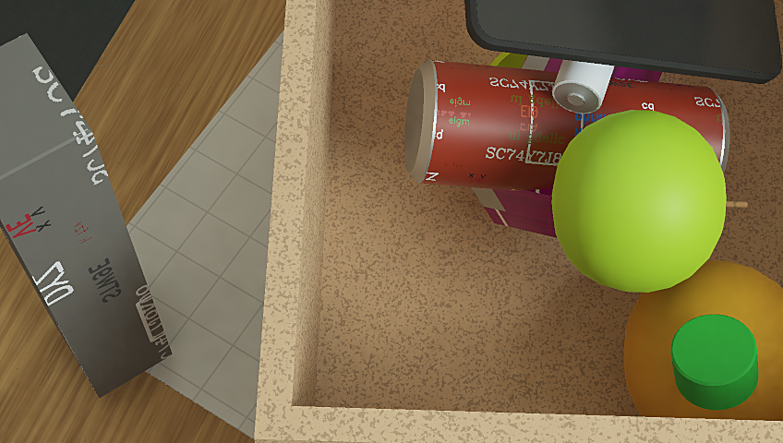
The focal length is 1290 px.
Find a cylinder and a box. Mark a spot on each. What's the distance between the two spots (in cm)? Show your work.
Cylinder: pixel (715, 362), depth: about 48.2 cm
Box: pixel (71, 225), depth: about 44.4 cm
Difference in the image plane: about 23.7 cm
Depth difference = 48.2 - 44.4 = 3.8 cm
Distance = sqrt(difference in the image plane^2 + depth difference^2) = sqrt(23.7^2 + 3.8^2) = 24.0 cm
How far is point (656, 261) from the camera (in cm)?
48.4
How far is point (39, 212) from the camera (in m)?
0.426
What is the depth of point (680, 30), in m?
0.537
